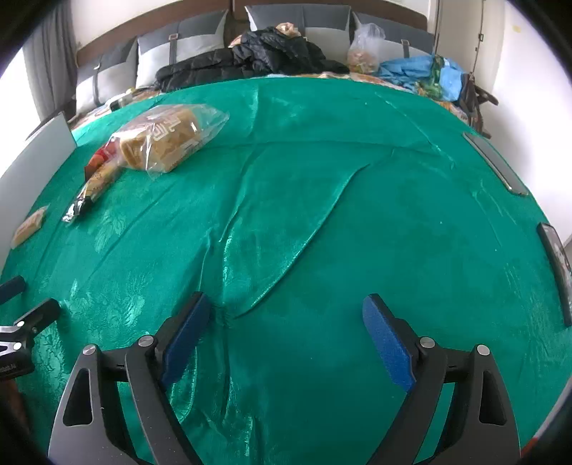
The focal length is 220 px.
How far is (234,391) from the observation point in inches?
3.48

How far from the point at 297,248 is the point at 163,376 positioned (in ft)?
0.346

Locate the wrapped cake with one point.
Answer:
(28, 225)

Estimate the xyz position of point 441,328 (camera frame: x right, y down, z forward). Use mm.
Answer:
(98, 57, 102)

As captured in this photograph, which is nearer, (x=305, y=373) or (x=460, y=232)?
(x=305, y=373)

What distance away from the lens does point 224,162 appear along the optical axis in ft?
0.652

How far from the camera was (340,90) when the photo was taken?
35.9 centimetres

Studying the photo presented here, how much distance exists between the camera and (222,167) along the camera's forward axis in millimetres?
195

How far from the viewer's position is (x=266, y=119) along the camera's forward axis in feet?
0.846

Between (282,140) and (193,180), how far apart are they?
0.104m

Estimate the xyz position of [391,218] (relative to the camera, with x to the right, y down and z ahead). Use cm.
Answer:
(8.3, -1.5, 15.5)

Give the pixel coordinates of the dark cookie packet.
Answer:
(91, 189)

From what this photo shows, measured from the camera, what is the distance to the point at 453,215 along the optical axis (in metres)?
0.157

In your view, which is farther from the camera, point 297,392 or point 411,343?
point 297,392

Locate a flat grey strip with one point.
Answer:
(494, 163)

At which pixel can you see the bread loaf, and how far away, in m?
[166,137], 0.162 m

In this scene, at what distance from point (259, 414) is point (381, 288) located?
9.9 cm

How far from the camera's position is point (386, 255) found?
0.444 feet

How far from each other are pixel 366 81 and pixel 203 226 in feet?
3.265

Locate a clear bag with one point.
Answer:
[364, 49]

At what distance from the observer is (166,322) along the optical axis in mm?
80

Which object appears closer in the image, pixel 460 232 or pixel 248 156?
pixel 460 232
